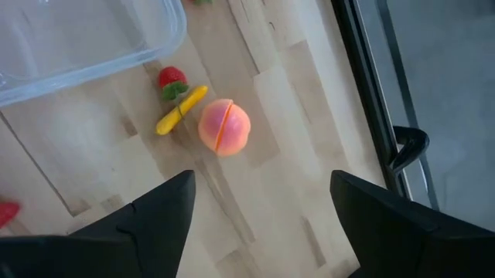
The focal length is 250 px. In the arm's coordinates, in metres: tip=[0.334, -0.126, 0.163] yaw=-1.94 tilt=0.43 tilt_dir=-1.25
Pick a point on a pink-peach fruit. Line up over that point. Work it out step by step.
Pink-peach fruit: pixel (225, 127)
Spot straight below the gripper: (208, 145)
Gap right in the picture ≈ 0.014 m
Gap up in the picture ≈ 0.017 m
Picture right, in the arm's axes = (cos(yaw), sin(yaw)) = (cos(-1.94), sin(-1.94)) = (-0.361, -0.933)
Picture up, in the arm's axes = (-sin(yaw), cos(yaw)) = (0.933, -0.361)
Move = gap right * picture right + gap up * picture up = 0.014 * (-0.361, -0.933) + 0.017 * (0.933, -0.361) = (0.011, -0.019) m
Goal = tip + move = (0.334, -0.126) + (0.011, -0.019) = (0.345, -0.145) m
Distance to move = sqrt(0.011^2 + (-0.019)^2) = 0.022 m
Lined up already (within 0.02 m)? 0.022 >= 0.02, so no
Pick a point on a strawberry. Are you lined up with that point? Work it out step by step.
Strawberry: pixel (174, 80)
Spot straight below the gripper: (208, 145)
Gap right in the picture ≈ -0.030 m
Gap up in the picture ≈ 0.060 m
Picture right, in the arm's axes = (cos(yaw), sin(yaw)) = (cos(-1.94), sin(-1.94)) = (-0.361, -0.933)
Picture up, in the arm's axes = (-sin(yaw), cos(yaw)) = (0.933, -0.361)
Move = gap right * picture right + gap up * picture up = -0.030 * (-0.361, -0.933) + 0.060 * (0.933, -0.361) = (0.067, 0.006) m
Goal = tip + move = (0.334, -0.126) + (0.067, 0.006) = (0.401, -0.120) m
Distance to move = sqrt(0.067^2 + 0.006^2) = 0.067 m
Lined up (within 0.02 m)? 0.067 >= 0.02, so no
